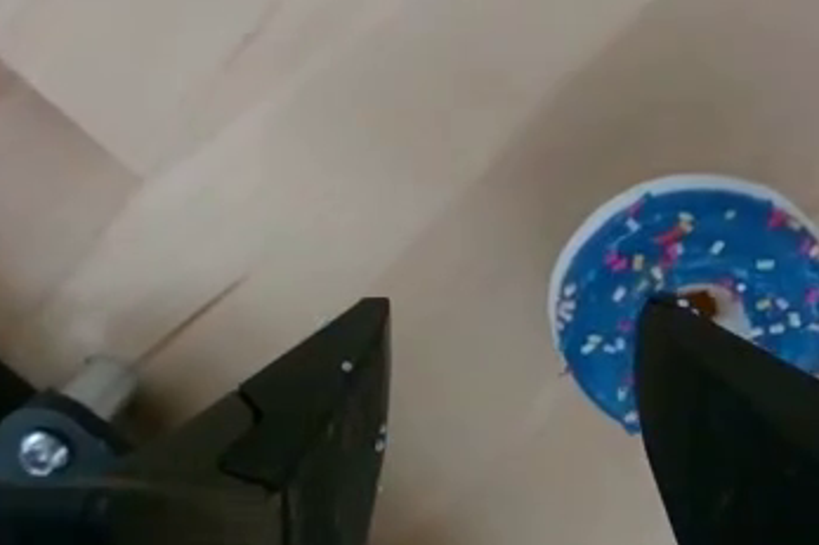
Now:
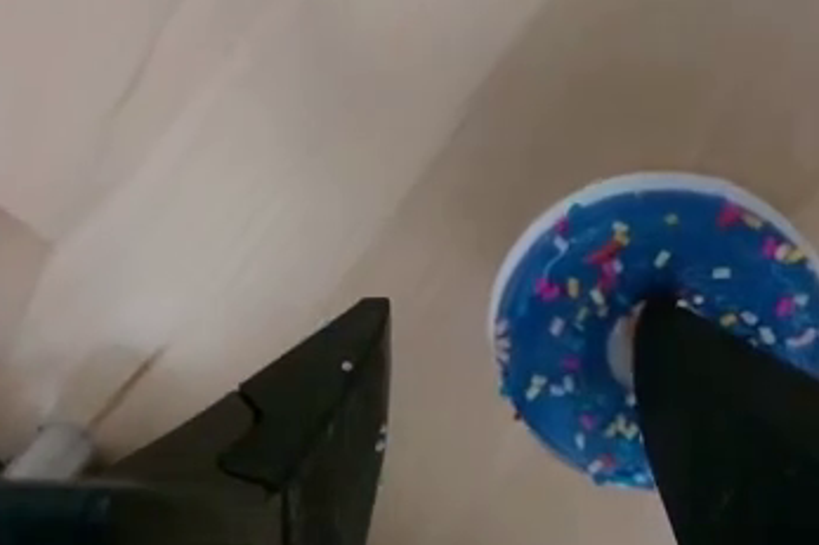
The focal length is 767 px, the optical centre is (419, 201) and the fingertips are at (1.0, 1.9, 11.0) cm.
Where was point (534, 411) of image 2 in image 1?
[585, 366]
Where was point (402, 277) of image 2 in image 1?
[465, 248]
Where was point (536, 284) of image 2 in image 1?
[606, 256]
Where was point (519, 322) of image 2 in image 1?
[586, 288]
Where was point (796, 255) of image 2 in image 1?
out of view
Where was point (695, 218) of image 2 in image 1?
[749, 216]
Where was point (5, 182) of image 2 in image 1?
[104, 117]
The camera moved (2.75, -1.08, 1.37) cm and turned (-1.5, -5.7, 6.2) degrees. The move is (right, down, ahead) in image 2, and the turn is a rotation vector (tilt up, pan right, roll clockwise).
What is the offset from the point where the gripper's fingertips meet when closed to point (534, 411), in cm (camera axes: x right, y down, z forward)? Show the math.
Match in image 1: (585, 366)
Lens distortion: small
Corrected for the turn = (585, 366) rotated by (1.5, 5.7, -6.2) degrees = (682, 326)
Disparity in x = 682 - 534 = 148 px
Pixels from centre = 682 - 419 = 263 px
Depth = (focal length × move right - pixels from centre × move ahead) / disparity = (767 × 2.75 - 263 × 1.37) / 148 = (2109.25 - 360.31) / 148 = 1748.94 / 148 = 11.8 cm
Right of the camera = (x - centre x) × depth / focal length = (534 - 419) × 11.8 / 767 = 1.8 cm
Down from the camera = (y - centre y) × depth / focal length = (411 - 201) × 11.8 / 767 = 3.2 cm
From the fingertips = (right, down, depth) - fingertips = (1.8, 3.2, 11.8) - (1.0, 1.9, 11.0) = (0.8, 1.3, 0.8) cm
Is that point where the fingertips would close? maybe
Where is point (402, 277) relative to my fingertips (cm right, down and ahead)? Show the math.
Match in image 1: (465, 248)
Lens distortion: small
Corrected for the turn = (465, 248) rotated by (1.5, 5.7, -6.2) degrees = (546, 219)
Disparity in x = 546 - 402 = 144 px
Pixels from centre = 546 - 419 = 127 px
Depth = (focal length × move right - pixels from centre × move ahead) / disparity = (767 × 2.75 - 127 × 1.37) / 144 = (2109.25 - 173.99) / 144 = 1935.26 / 144 = 13.4 cm
Right of the camera = (x - centre x) × depth / focal length = (402 - 419) × 13.4 / 767 = -0.3 cm
Down from the camera = (y - centre y) × depth / focal length = (277 - 201) × 13.4 / 767 = 1.3 cm
From the fingertips = (right, down, depth) - fingertips = (-0.3, 1.3, 13.4) - (1.0, 1.9, 11.0) = (-1.3, -0.6, 2.4) cm
Is that point where the fingertips would close? no
